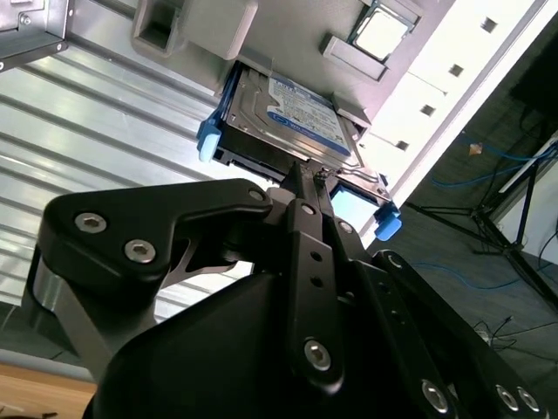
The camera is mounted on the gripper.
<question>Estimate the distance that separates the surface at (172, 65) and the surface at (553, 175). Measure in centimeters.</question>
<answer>Roughly 133.0 cm.</answer>
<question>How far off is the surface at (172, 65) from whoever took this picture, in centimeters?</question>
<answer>Roughly 29.3 cm.</answer>
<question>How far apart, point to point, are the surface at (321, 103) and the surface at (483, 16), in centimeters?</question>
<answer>Roughly 15.1 cm.</answer>
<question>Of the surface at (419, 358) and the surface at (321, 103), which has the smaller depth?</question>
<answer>The surface at (419, 358).</answer>
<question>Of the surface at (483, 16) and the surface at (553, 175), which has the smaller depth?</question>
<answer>The surface at (483, 16).</answer>
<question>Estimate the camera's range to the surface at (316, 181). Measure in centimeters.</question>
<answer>Roughly 14.9 cm.</answer>
